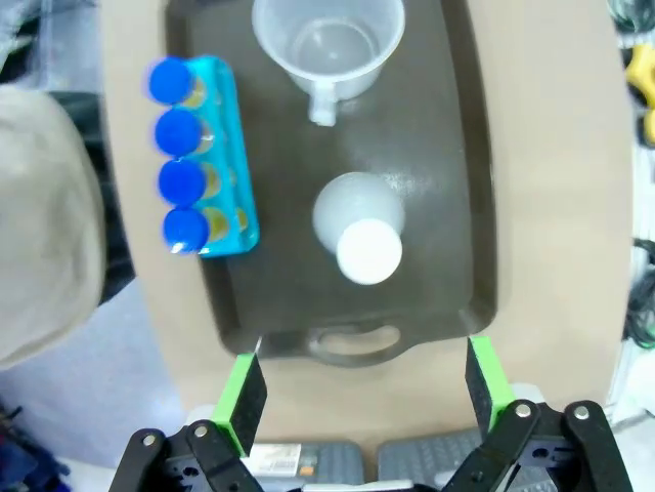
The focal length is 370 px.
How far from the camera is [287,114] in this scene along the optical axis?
1.080 feet

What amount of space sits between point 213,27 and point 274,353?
338mm

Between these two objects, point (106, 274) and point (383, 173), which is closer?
point (383, 173)

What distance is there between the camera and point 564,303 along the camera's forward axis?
377 millimetres

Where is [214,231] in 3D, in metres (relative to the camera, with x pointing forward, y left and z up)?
(0.289, 0.093, 0.017)

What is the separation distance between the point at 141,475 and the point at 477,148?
34.3 centimetres

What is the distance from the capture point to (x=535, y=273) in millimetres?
368

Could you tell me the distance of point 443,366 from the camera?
40.1 centimetres

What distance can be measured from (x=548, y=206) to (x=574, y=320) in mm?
151

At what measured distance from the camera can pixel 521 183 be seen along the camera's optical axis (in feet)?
1.129

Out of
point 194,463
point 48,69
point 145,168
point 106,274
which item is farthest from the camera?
point 48,69

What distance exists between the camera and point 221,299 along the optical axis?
364 millimetres

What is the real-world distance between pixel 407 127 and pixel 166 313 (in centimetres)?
32.7

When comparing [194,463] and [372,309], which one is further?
[372,309]

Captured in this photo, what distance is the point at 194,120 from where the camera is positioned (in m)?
0.228

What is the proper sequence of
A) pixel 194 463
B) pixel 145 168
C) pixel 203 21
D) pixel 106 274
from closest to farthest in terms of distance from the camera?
1. pixel 194 463
2. pixel 203 21
3. pixel 145 168
4. pixel 106 274

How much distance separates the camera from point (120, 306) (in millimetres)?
1379

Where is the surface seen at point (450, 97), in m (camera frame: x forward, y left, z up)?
(0.320, -0.114, 0.146)

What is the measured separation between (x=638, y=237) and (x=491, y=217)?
41.3 cm

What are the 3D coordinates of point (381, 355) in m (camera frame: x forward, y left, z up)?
(0.361, -0.051, -0.103)

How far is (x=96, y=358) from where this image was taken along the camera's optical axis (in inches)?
57.70

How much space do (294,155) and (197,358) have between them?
259mm

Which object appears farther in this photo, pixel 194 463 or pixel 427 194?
pixel 427 194
